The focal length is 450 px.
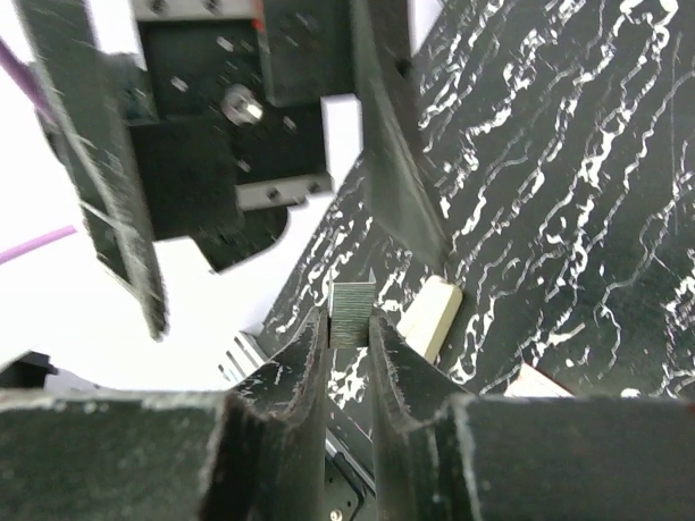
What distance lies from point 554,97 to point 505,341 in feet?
1.008

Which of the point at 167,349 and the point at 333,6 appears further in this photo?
the point at 167,349

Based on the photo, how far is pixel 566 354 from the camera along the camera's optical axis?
0.417 m

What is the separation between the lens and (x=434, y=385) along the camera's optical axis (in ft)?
0.271

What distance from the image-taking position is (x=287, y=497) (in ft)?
0.202

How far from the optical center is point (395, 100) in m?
0.166

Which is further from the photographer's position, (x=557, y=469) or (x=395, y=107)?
(x=395, y=107)

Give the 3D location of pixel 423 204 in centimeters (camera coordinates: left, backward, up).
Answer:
(-2.6, -15.4, 1.9)

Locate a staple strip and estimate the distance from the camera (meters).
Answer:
[353,312], 0.132 meters

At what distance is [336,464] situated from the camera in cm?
53.9

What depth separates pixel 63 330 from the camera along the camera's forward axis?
66.6cm

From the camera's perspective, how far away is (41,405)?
34mm

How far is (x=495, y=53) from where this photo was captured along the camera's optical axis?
2.088 ft

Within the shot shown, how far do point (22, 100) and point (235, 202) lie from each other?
1.741 ft

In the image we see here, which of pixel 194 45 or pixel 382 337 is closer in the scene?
pixel 382 337

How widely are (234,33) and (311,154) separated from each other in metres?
0.061

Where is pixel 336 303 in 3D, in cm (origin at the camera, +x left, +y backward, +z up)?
(0.3, -13.3, -1.3)

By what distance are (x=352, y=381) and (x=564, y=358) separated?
10.73 inches
